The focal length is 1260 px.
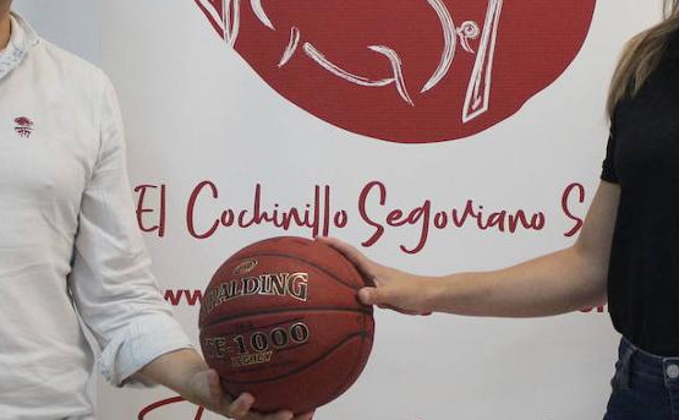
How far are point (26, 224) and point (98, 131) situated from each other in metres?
0.20

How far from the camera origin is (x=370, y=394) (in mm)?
2310

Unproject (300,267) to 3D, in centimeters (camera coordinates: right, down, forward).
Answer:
(-6, 8, 179)

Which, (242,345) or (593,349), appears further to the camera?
(593,349)

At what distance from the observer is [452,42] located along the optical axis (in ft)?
7.66

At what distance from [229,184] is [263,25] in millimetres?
292

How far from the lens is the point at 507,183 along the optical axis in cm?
236

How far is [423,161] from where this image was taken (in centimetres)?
233

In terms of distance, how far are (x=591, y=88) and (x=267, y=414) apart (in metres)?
0.97

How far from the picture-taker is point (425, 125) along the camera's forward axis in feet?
7.64

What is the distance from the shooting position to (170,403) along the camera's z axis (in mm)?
2227

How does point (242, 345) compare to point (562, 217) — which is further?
point (562, 217)

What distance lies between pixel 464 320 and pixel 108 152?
763 millimetres

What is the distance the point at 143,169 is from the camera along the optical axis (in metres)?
2.22

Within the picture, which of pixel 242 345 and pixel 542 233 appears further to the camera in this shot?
pixel 542 233

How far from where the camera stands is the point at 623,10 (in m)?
2.41

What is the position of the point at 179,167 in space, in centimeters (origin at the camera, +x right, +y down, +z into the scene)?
(-28, -8, 223)

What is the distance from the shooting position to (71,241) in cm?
192

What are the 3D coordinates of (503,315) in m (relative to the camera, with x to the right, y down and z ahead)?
(0.27, 0.17, 2.05)

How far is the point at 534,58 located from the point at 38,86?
3.12ft

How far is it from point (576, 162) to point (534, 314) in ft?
1.49
